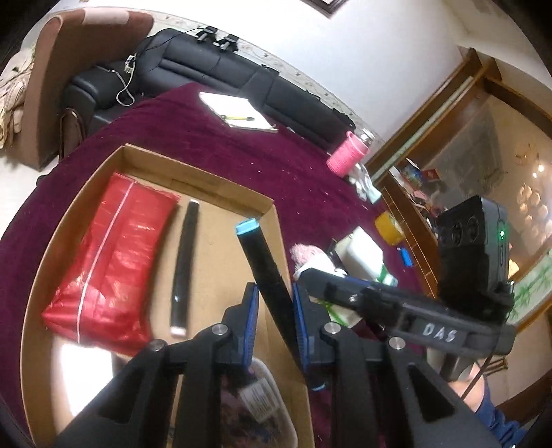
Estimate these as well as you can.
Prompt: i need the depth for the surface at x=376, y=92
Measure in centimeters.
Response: around 143.4 centimeters

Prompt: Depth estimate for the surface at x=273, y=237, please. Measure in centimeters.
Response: around 24.9 centimeters

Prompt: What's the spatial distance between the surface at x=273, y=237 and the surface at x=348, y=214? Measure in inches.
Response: around 13.1 inches

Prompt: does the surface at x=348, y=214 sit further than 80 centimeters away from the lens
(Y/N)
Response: N

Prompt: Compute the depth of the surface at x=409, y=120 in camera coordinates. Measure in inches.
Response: around 54.8 inches

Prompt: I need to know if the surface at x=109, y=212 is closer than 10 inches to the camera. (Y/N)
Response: Y

